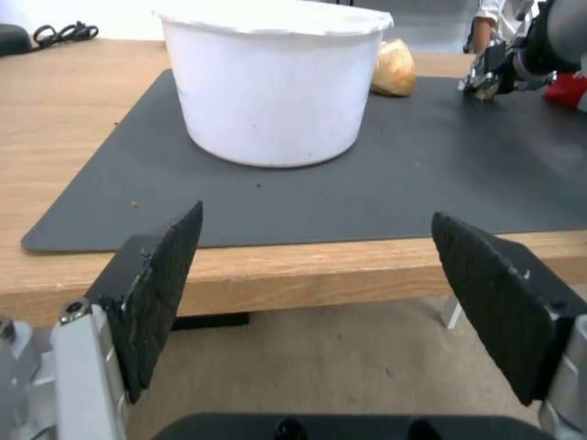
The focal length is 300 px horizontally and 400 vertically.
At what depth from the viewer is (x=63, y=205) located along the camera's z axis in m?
0.229

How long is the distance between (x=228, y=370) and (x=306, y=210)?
2.937ft

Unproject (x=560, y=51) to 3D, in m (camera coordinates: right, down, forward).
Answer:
(0.318, -0.151, 0.356)

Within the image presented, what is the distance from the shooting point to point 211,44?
0.221 m

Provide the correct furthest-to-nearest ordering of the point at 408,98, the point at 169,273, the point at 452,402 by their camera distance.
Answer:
1. the point at 452,402
2. the point at 408,98
3. the point at 169,273

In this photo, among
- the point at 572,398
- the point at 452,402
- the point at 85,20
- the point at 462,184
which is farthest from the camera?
the point at 452,402

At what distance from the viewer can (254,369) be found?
102.4cm

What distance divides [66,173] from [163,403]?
84.3 centimetres

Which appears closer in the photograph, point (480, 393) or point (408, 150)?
point (408, 150)

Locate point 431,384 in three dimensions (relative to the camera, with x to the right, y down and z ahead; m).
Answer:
(0.471, 0.427, 1.021)

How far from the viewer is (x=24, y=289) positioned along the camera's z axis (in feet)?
0.592

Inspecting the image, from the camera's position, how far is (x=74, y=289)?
0.602 ft

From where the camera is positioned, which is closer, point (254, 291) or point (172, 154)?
point (254, 291)

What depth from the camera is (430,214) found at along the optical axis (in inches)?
10.19

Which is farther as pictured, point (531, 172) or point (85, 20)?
point (85, 20)

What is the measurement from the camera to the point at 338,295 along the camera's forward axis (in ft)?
0.738

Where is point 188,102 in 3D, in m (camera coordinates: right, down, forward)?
(-0.096, -0.080, 0.269)

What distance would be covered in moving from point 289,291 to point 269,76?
124 mm

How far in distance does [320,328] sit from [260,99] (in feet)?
3.256

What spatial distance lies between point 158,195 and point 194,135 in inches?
2.55

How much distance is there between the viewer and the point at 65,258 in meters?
0.197

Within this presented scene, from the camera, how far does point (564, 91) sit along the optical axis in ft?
1.584

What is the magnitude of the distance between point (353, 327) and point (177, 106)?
95.5 cm
